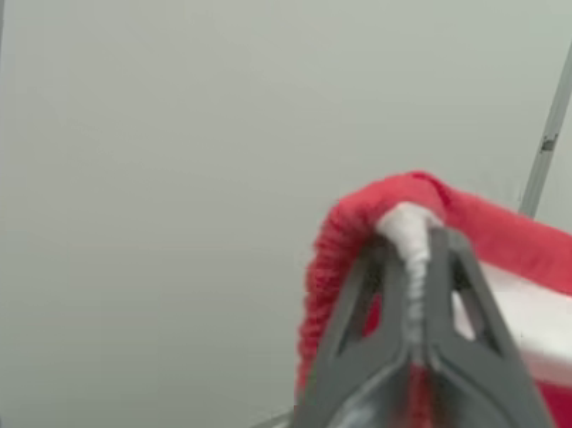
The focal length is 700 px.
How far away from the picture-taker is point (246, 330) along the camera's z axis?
0.97 meters

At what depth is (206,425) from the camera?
98.8 cm

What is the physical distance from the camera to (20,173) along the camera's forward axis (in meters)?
0.69

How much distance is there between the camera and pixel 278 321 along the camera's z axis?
1002 mm

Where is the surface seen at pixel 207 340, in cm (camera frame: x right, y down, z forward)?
(-9.5, 16.2, 92.8)

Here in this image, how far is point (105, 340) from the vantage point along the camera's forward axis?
2.726ft

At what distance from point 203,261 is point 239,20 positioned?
28.8cm

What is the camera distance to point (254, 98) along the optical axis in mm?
820

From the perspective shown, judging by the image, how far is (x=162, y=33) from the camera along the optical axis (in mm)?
722

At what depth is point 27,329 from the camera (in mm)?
763

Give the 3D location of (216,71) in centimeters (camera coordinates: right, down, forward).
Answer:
(-7.2, -15.4, 77.6)

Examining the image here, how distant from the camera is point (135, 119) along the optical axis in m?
0.74

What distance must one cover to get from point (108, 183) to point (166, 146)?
7.1 centimetres

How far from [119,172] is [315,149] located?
26.0 centimetres

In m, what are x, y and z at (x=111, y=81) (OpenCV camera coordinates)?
(-0.162, -0.127, 0.709)

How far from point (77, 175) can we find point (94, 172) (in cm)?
1.7
